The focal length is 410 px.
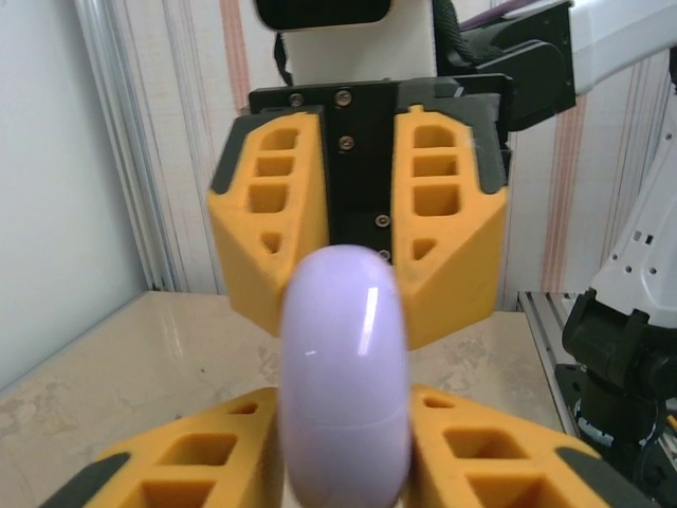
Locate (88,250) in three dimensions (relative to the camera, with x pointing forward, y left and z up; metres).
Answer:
(0.798, 0.480, 0.002)

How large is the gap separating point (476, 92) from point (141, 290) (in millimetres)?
936

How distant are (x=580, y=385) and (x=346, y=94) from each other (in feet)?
1.648

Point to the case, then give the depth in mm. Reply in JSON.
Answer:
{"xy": [348, 370], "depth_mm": 59}

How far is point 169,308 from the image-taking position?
76.2cm

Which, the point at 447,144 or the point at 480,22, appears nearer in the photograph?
the point at 447,144

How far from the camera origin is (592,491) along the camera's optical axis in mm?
51

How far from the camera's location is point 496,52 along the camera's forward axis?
0.203 meters

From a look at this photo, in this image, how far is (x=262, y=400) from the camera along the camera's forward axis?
7.9cm

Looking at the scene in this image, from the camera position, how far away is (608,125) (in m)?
0.602

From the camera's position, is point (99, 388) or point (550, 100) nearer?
point (550, 100)

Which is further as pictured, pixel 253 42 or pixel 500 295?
pixel 500 295

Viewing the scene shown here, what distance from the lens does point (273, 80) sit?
69.8cm

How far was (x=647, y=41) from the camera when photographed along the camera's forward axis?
10.08 inches

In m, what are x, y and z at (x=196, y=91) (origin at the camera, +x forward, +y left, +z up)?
(0.737, 0.248, 0.287)

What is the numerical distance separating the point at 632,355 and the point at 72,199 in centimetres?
86.7

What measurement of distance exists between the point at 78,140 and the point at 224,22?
35.4cm

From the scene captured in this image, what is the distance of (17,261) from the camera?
66.4 centimetres
